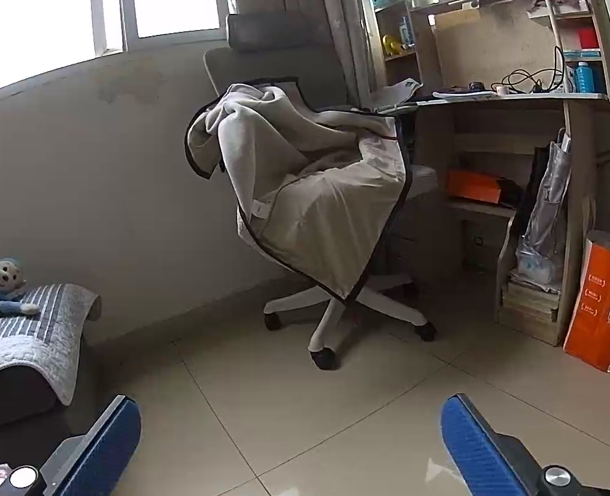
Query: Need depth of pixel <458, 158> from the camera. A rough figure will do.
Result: about 140 centimetres
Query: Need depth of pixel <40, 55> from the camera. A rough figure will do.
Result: about 92 centimetres
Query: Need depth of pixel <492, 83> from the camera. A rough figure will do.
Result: about 123 centimetres
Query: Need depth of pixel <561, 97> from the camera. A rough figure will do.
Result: about 69 centimetres
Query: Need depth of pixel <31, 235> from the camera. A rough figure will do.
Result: about 98 centimetres
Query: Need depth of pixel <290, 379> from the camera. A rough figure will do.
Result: about 98 centimetres
